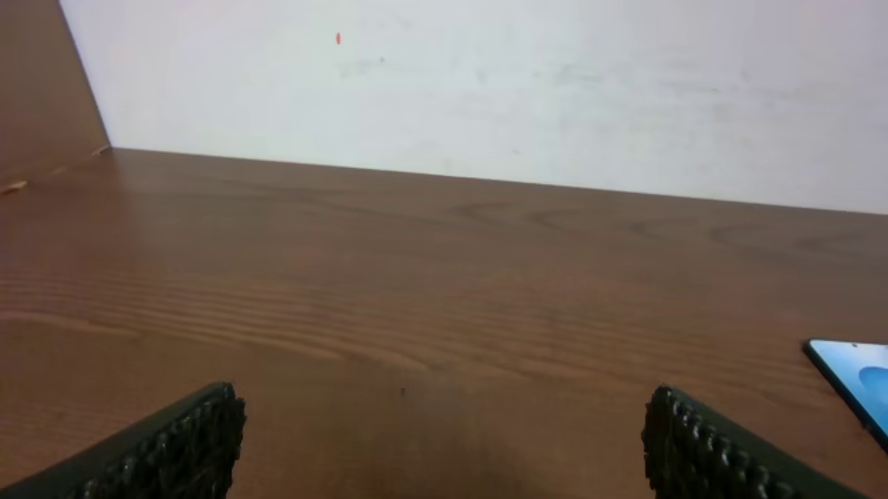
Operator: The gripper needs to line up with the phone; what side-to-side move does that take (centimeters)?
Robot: right 30.8
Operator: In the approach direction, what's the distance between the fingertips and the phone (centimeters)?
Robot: 19.7
